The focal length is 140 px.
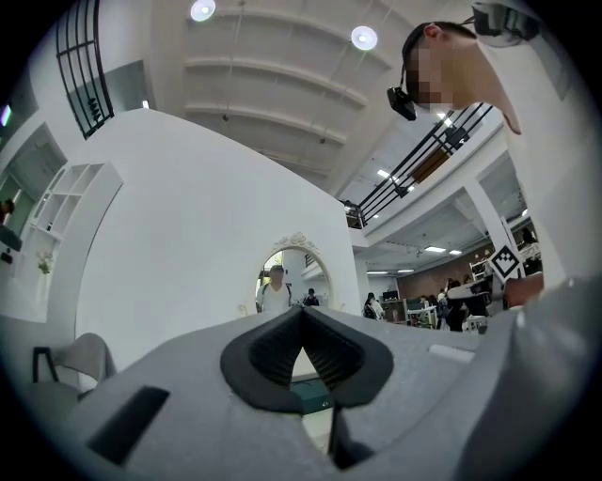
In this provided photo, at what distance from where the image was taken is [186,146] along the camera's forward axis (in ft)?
3.157

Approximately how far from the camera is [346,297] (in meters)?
0.868

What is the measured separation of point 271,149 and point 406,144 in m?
4.940

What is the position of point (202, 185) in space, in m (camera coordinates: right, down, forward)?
(-0.701, -0.374, 0.862)

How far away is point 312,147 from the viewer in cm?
465.6

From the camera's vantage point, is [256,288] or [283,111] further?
[283,111]

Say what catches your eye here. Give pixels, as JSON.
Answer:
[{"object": "mirror", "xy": [293, 281]}]

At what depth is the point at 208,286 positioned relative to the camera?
0.643 meters

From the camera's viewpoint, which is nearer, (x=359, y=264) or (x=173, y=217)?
(x=173, y=217)

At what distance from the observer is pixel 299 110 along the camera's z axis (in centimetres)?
351.9

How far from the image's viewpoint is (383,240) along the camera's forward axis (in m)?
3.027

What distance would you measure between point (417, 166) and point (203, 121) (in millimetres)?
6139

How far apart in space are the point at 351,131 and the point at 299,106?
1.956 meters

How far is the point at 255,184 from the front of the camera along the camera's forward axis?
1.007m

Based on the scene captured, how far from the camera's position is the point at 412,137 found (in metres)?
3.541

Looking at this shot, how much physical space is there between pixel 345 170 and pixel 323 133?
1.494 m

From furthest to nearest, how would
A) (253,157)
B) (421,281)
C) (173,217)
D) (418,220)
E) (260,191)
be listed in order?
(421,281) > (418,220) > (253,157) > (260,191) > (173,217)

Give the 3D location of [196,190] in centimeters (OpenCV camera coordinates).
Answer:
(-73.1, -33.3, 83.2)
